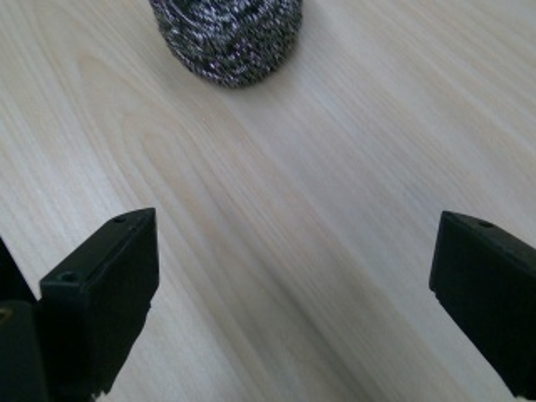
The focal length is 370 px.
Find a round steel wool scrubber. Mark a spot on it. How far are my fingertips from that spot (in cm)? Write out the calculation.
Where the fingertips would meet: at (287, 221), depth ≈ 11.2 cm
Round steel wool scrubber: at (231, 37), depth ≈ 12.7 cm
Forward = object depth - fingertip depth = 12.7 - 11.2 = 1.5 cm
Right of the fingertips ≈ -1.8 cm
Down from the fingertips ≈ -6.4 cm
Total distance = √(forward² + right² + down²) = √(1.5² + (-1.8)² + (-6.4)²) = 6.8 cm
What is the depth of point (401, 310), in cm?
13.3
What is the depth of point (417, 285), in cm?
13.4
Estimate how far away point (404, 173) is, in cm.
14.4
